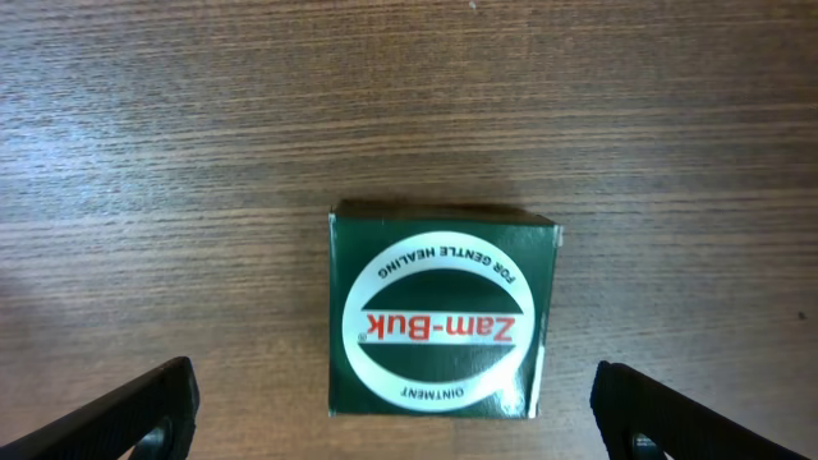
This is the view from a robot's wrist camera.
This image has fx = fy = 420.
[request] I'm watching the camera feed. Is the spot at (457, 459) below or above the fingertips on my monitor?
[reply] below
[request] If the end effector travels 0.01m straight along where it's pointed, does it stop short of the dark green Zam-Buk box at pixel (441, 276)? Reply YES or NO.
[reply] YES
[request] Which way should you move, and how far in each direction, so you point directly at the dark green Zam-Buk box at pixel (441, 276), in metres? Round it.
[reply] 0.01 to the right, 0.01 up
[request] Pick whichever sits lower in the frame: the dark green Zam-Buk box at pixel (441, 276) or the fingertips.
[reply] the fingertips
